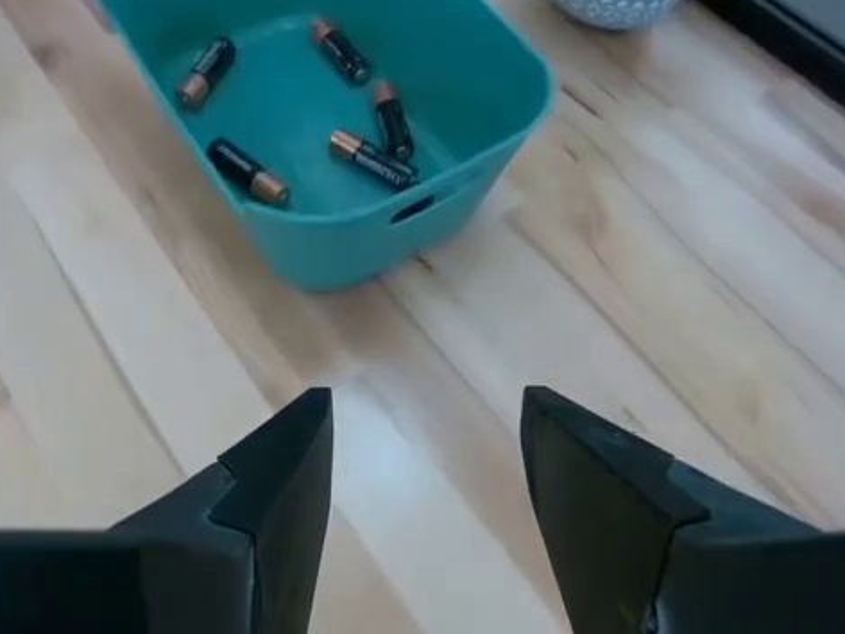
<question>From the camera's view, does the Duracell battery at [238, 167] add to the count of things on the gripper's right side?
a: no
b: yes</question>
<answer>a</answer>
<question>Sweeping across the image from its right edge, which of the silver-and-black AA battery at [389, 108] or the Duracell battery at [238, 167] would the gripper draw level with first?
a: the silver-and-black AA battery
b: the Duracell battery</question>
<answer>a</answer>
